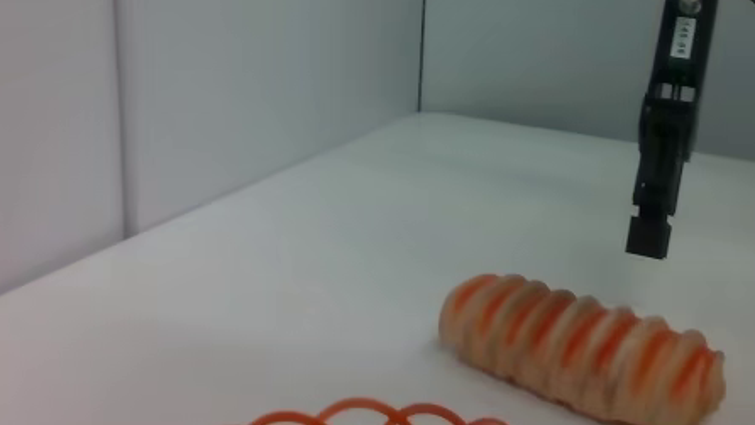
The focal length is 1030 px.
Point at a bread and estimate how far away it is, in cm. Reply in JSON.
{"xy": [618, 366], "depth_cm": 44.5}
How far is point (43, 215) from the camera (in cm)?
59.1
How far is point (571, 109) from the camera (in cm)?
98.3
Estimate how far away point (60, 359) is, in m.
0.506
